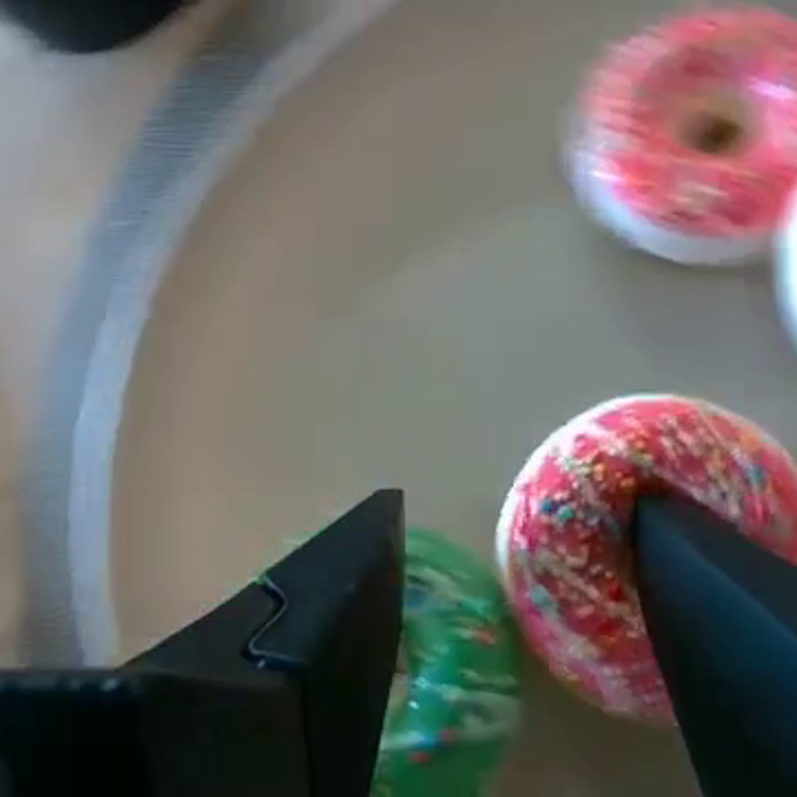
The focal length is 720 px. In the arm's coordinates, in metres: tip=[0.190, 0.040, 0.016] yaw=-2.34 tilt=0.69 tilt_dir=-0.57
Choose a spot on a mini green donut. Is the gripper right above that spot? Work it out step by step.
Mini green donut: at (450, 678)
Going straight down, the gripper lands at: (532, 529)
Offset right in the image ≈ -0.013 m
Offset up in the image ≈ -0.021 m
Image right, in the arm's axes = (cos(yaw), sin(yaw)) = (cos(-2.34), sin(-2.34)) = (-0.696, -0.718)
Image up, in the arm's axes = (-sin(yaw), cos(yaw)) = (0.718, -0.696)
Move = offset right × image right + offset up × image up = -0.013 × (-0.696, -0.718) + (-0.021) × (0.718, -0.696) = (-0.006, 0.024) m
New position = tip + move = (0.190, 0.040) + (-0.006, 0.024) = (0.184, 0.064) m
Length of the move = √((-0.006)² + 0.024²) = 0.025 m
Lined up (within 0.02 m)? 0.025 ≥ 0.02, so no
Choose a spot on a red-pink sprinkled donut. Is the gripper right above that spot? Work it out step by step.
Red-pink sprinkled donut: at (585, 554)
Going straight down, the gripper lands at: (532, 529)
Offset right in the image ≈ 0.008 m
Offset up in the image ≈ -0.004 m
Image right, in the arm's axes = (cos(yaw), sin(yaw)) = (cos(-2.34), sin(-2.34)) = (-0.696, -0.718)
Image up, in the arm's axes = (-sin(yaw), cos(yaw)) = (0.718, -0.696)
Move = offset right × image right + offset up × image up = 0.008 × (-0.696, -0.718) + (-0.004) × (0.718, -0.696) = (-0.008, -0.003) m
New position = tip + move = (0.190, 0.040) + (-0.008, -0.003) = (0.182, 0.037) m
Length of the move = √((-0.008)² + (-0.003)²) = 0.009 m
Lined up (within 0.02 m)? 0.009 < 0.02, so yes
